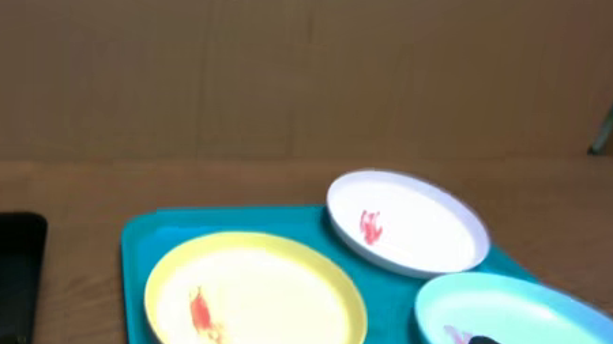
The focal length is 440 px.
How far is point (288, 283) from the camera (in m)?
0.421
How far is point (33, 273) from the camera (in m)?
0.393
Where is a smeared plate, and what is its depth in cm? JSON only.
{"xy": [405, 225], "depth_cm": 52.9}
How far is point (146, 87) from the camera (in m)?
0.589
